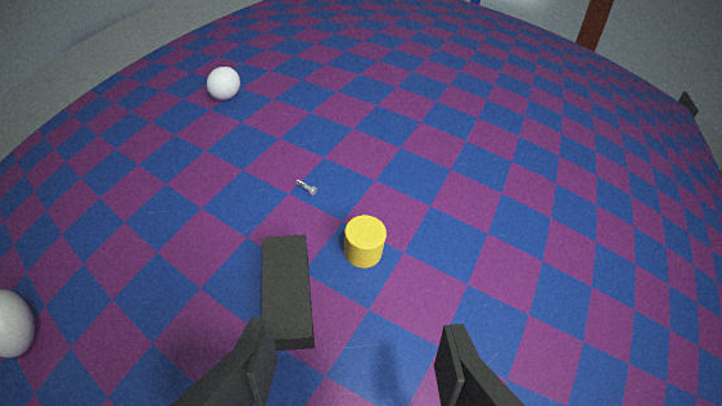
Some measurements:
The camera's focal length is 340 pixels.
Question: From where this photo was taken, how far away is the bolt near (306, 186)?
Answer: It's 0.276 m away.

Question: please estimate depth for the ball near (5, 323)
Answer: It's 0.129 m away.

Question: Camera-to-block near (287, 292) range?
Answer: 0.195 m from the camera.

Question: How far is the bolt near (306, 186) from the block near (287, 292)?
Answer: Close to 0.105 m.

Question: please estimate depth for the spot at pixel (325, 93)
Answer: It's 0.382 m away.

